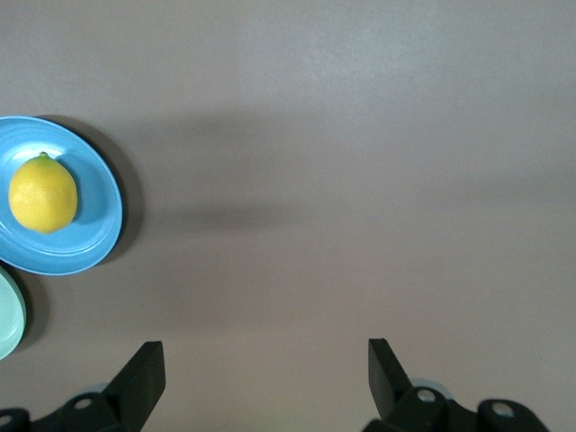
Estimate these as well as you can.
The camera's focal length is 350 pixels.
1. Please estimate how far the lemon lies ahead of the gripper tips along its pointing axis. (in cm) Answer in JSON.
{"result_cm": 21.8}
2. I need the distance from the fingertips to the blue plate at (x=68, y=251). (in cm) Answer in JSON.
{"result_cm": 39.5}
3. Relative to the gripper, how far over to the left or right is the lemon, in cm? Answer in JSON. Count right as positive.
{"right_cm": -25.3}
